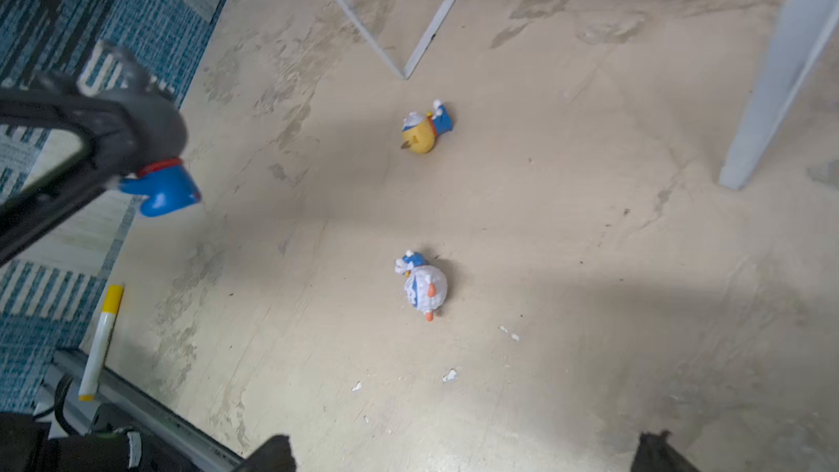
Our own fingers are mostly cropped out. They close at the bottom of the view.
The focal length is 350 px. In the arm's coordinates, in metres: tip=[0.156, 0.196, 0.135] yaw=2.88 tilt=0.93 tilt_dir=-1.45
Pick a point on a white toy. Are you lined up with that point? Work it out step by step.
White toy: pixel (426, 286)
Spot straight below the gripper: (559, 430)
Gap right in the image ≈ -0.072 m
Gap up in the image ≈ 0.081 m
Image right, in the arm's axes = (cos(yaw), sin(yaw)) = (cos(2.88), sin(2.88)) = (-0.966, 0.259)
Image up, in the arm's axes = (-sin(yaw), cos(yaw)) = (-0.259, -0.966)
Move = gap right * image right + gap up * image up = -0.072 * (-0.966, 0.259) + 0.081 * (-0.259, -0.966) = (0.049, -0.097) m
Goal = tip + move = (0.156, 0.196) + (0.049, -0.097) = (0.205, 0.099) m
Distance to move = sqrt(0.049^2 + (-0.097)^2) = 0.109 m
Lined up (within 0.02 m)? 0.109 >= 0.02, so no
